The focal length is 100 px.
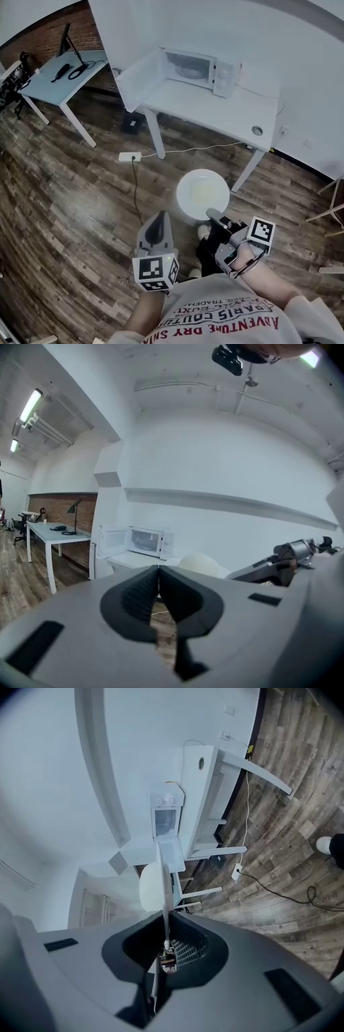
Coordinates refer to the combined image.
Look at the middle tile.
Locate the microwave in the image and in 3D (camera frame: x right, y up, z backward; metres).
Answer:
(145,543), at (-0.255, -0.266, -0.942)

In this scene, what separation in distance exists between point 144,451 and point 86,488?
3.650 ft

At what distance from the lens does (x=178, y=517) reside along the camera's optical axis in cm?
124.1

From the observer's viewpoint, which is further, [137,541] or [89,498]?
[89,498]

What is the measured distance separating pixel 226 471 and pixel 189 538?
902 millimetres

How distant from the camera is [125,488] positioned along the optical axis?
1.215m

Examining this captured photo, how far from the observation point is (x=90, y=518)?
4.571ft

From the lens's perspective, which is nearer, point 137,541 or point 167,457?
point 137,541

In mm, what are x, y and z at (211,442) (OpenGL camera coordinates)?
(539, 966, -1144)

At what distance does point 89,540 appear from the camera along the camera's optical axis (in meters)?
1.169

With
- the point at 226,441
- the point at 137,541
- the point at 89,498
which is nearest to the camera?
the point at 137,541

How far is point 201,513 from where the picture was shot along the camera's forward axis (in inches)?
48.08

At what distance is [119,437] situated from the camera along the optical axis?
3.423 ft

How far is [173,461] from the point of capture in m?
1.158

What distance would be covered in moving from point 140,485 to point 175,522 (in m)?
0.630

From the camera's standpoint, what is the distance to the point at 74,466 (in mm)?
1408

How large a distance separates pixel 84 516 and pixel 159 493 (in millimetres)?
1385

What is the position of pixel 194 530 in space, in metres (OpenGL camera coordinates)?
(0.279, -0.173, -1.205)
